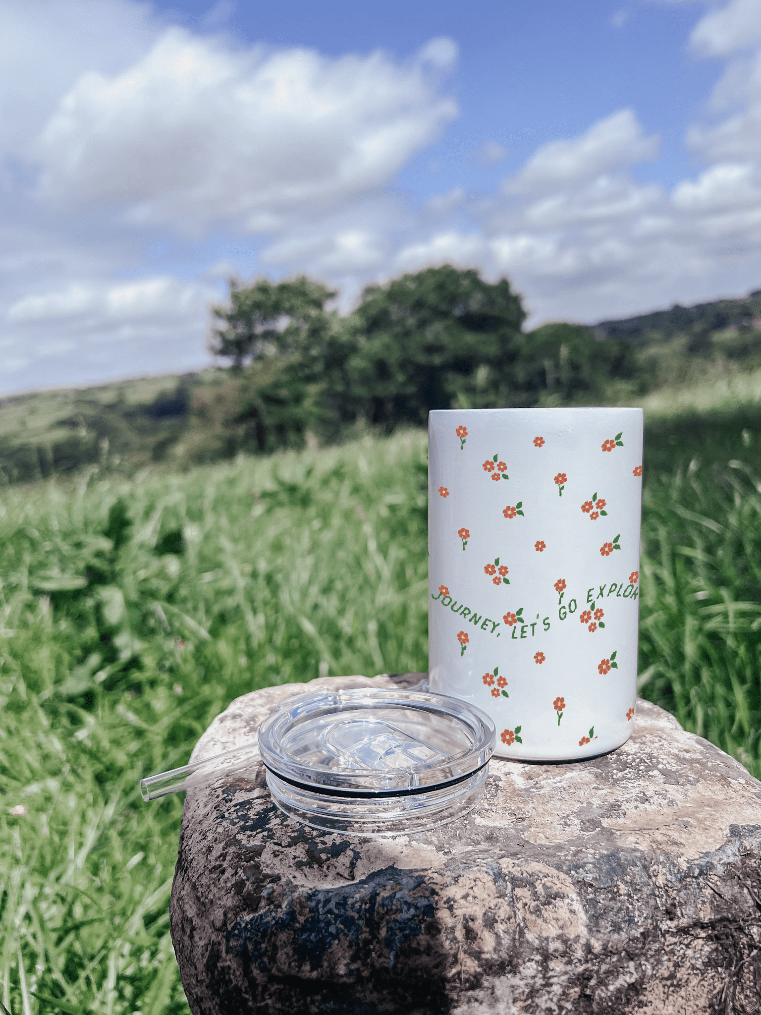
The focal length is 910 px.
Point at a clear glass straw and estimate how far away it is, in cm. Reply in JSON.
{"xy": [200, 771], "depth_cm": 34.2}
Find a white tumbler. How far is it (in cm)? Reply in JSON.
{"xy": [538, 574], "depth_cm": 31.3}
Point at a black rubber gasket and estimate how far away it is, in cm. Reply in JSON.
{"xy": [383, 792], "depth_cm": 27.9}
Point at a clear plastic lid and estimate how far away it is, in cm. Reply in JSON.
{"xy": [374, 759], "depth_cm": 30.8}
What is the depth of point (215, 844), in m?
0.298
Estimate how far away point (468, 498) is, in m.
0.318
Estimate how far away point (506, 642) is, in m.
0.317
